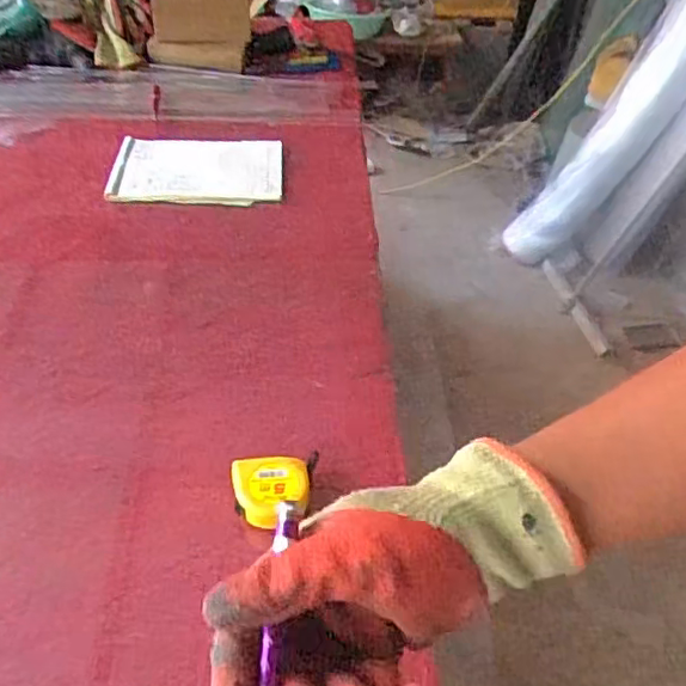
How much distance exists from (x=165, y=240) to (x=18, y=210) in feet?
0.79

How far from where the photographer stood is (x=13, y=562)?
2.022ft

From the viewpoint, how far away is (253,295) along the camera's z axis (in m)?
0.91

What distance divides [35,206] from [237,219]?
12.20 inches

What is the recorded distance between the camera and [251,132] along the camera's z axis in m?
1.25

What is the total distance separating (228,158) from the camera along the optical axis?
1163mm

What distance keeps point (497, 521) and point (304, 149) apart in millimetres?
989

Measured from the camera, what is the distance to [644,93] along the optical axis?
2.03 meters

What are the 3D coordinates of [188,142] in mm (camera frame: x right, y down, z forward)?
(-266, -344, 1189)

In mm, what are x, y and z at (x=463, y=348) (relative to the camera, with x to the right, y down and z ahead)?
(350, 16, 2016)

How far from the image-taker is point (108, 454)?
2.314 feet

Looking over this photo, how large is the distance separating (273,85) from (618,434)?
45.38 inches

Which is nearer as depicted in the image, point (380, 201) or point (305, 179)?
point (305, 179)

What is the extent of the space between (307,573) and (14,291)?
72.8 cm

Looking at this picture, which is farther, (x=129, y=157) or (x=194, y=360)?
(x=129, y=157)

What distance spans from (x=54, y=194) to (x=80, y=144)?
0.17 metres

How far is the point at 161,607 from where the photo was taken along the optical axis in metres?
0.59

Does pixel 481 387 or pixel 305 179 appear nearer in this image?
pixel 305 179

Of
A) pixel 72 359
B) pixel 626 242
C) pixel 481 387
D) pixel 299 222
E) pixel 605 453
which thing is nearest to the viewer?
pixel 605 453

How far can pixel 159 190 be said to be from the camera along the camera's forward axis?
1078 millimetres

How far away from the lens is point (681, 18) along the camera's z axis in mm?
1929

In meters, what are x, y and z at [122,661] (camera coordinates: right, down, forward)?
(-0.178, 0.257, 0.557)

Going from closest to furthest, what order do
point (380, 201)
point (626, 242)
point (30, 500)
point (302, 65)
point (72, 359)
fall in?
1. point (30, 500)
2. point (72, 359)
3. point (302, 65)
4. point (626, 242)
5. point (380, 201)
